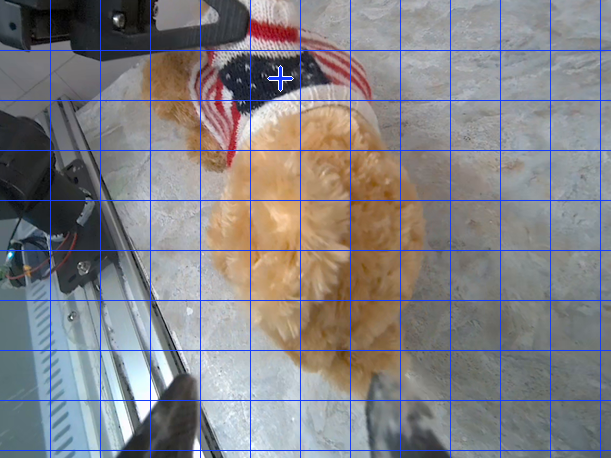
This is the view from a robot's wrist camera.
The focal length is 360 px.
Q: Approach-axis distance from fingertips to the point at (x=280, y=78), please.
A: 12.0 centimeters
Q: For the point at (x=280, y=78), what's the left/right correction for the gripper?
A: 0.5 centimeters to the right
